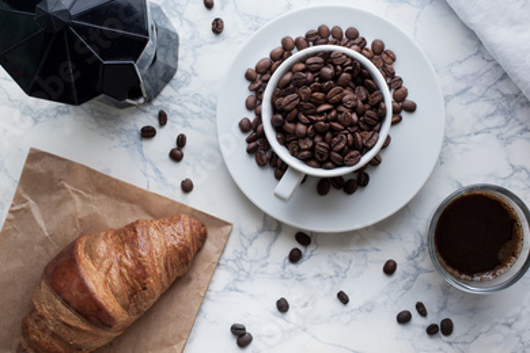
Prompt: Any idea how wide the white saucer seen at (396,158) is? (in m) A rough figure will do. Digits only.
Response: 0.15

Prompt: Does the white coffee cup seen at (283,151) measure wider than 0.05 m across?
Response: yes

